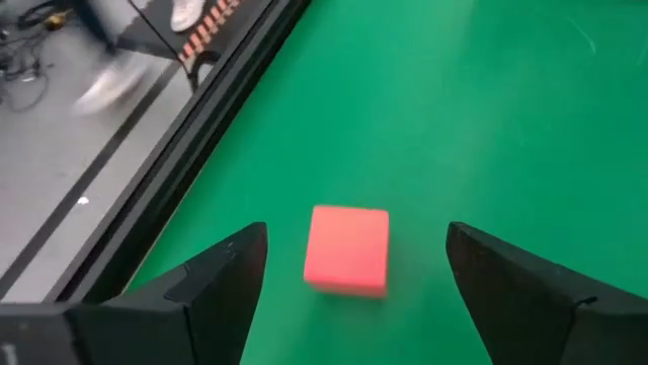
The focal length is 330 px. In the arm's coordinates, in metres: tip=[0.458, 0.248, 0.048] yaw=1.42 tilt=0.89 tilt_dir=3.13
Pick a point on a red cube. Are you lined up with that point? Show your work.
Red cube: at (347, 248)
Going straight down, the gripper lands at: (358, 246)
Gap right in the picture ~ -0.004 m
Gap up in the picture ~ -0.001 m
Picture right, in the arm's axes = (cos(yaw), sin(yaw)) = (cos(1.42), sin(1.42)) = (0.150, 0.989)
Picture up, in the arm's axes = (-sin(yaw), cos(yaw)) = (-0.989, 0.150)
Move = gap right * picture right + gap up * picture up = -0.004 * (0.150, 0.989) + (-0.001) * (-0.989, 0.150) = (0.000, -0.004) m
New position = tip + move = (0.458, 0.248) + (0.000, -0.004) = (0.458, 0.244) m
Length of the move = sqrt(0.000**2 + (-0.004)**2) = 0.004 m
Lined up (within 0.02 m)? 0.004 < 0.02, so yes
